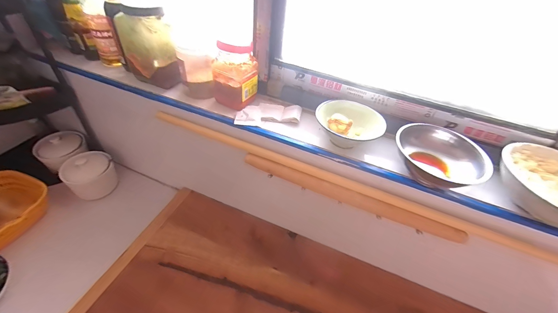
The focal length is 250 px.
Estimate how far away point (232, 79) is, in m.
0.501
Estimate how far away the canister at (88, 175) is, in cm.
73.6
